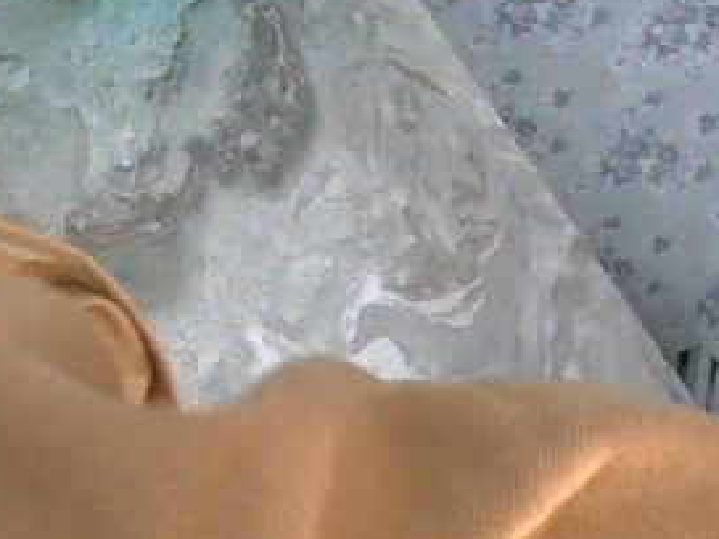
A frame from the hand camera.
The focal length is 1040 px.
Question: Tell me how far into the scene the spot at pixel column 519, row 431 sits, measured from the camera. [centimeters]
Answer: 8.0 centimeters.

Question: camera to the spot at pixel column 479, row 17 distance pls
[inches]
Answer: 25.2 inches.

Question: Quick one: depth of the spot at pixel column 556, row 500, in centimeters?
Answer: 7.8 centimeters.

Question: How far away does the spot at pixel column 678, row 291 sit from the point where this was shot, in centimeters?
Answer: 68.6 centimeters.

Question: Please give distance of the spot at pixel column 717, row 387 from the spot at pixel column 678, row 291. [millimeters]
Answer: 70 millimeters.

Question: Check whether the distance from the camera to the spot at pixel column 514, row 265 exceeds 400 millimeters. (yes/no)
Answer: Yes.

